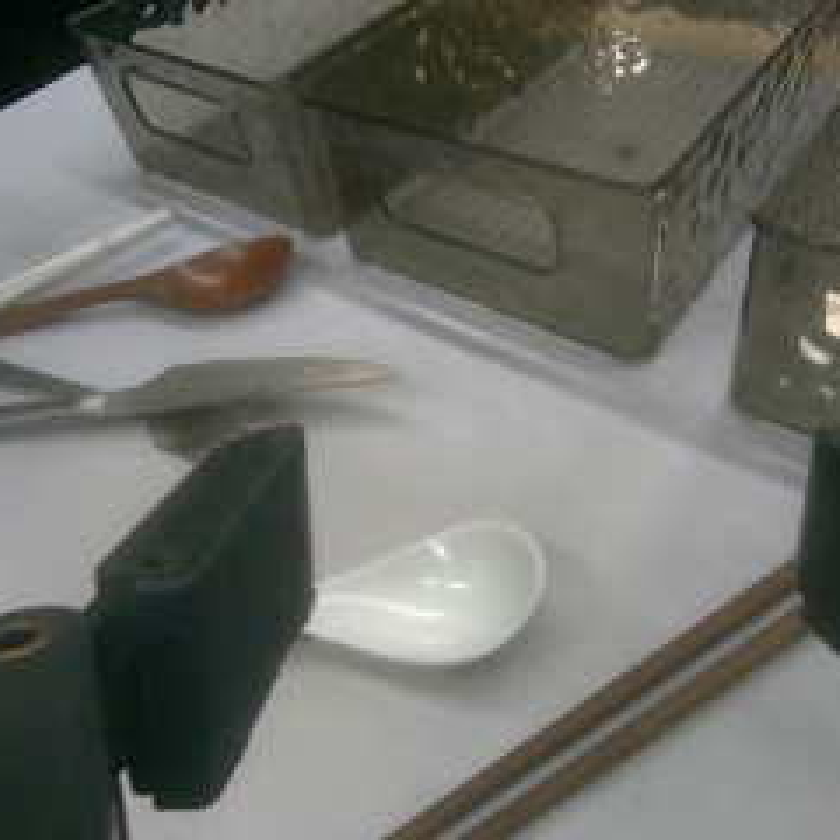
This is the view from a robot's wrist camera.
<question>If you crop this photo from the bottom edge upward, is the white spoon near [432, 603] the last of the two to be cut away, compared with the brown wooden spoon near [222, 281]?</question>
<answer>no</answer>
<question>Suppose the gripper picks items starting from the bottom of the frame and working up. Which of the brown wooden spoon near [222, 281] or the white spoon near [432, 603] does it pick second?</question>
<answer>the brown wooden spoon</answer>
<question>Is this statement true or false: the brown wooden spoon near [222, 281] is not to the left of the white spoon near [432, 603]?</question>
<answer>false</answer>
<question>With columns numbered from the right edge, is the column shift that would bring the brown wooden spoon near [222, 281] to the centre positive or negative?</question>
<answer>negative</answer>
<question>Reading this image like a line of Arabic text, which would you reach first, the knife near [190, 386] or the white spoon near [432, 603]?</question>
<answer>the white spoon</answer>
